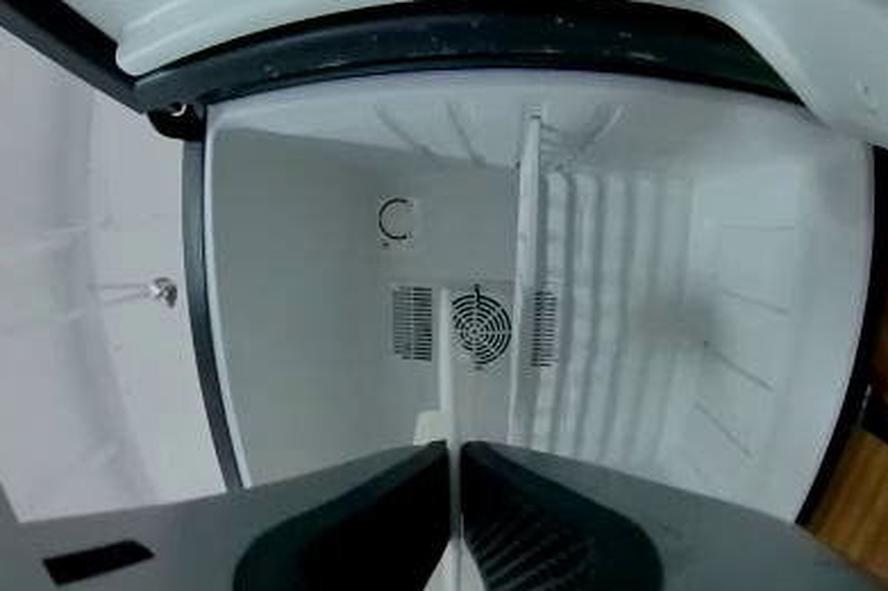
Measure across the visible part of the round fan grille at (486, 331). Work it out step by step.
Physical size ≈ 8.4 cm
Opposite edges: (465, 295), (501, 356)
Size in pixels = √((501 − 465)² + (356 − 295)²) = 71 px
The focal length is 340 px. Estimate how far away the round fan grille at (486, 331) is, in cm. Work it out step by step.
Depth = focal length × physical size / size in pixels = 340 × 8.4 / 71 = 40.2 cm
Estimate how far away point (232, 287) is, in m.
0.226
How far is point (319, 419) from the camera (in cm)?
32.1
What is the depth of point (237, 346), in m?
0.230
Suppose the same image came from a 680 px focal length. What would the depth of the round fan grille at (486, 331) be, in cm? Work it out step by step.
Depth = focal length × physical size / size in pixels = 680 × 8.4 / 71 = 80.5 cm
